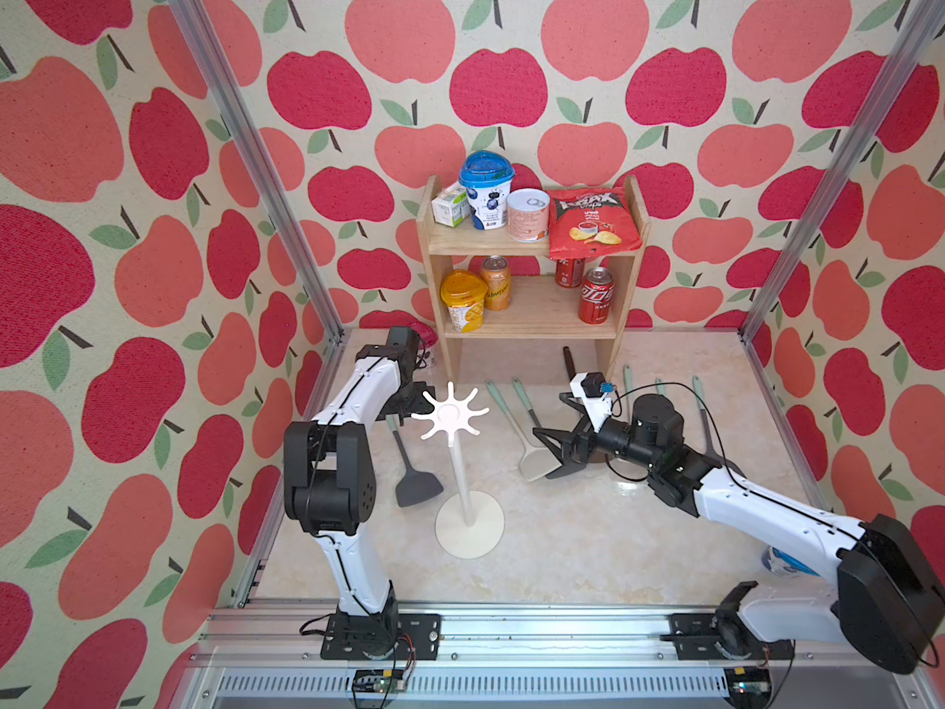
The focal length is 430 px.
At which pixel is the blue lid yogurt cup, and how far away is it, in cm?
(487, 176), 75.1 cm
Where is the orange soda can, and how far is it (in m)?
(495, 269), 0.903 m
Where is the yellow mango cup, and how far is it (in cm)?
(463, 291), 86.6 cm
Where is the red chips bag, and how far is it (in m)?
(582, 224), 0.760 m
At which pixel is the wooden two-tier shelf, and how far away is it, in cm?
(540, 308), 98.8 cm
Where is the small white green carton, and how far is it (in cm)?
(451, 207), 78.4 cm
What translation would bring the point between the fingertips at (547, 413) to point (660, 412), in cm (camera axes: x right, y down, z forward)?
14.9, -1.6, -15.3
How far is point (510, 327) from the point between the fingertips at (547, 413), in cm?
26.1
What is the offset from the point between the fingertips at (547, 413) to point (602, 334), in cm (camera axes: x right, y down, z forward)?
13.0, -15.4, 17.1
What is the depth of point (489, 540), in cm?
86.2
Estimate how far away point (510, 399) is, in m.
1.087
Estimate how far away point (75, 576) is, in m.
0.536
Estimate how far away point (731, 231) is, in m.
1.039
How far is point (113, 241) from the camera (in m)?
0.576
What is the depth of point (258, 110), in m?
0.831
